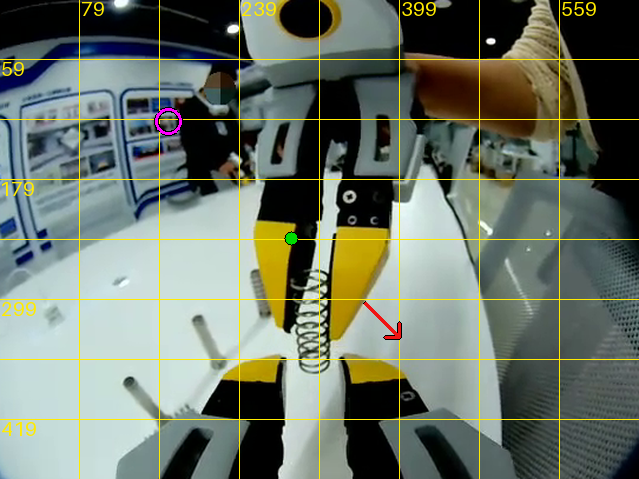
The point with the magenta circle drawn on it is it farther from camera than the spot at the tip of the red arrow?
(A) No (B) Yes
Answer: B
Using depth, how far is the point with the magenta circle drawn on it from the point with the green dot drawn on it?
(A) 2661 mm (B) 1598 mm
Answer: A
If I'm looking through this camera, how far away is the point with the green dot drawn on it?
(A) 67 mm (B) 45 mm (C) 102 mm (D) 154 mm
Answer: C
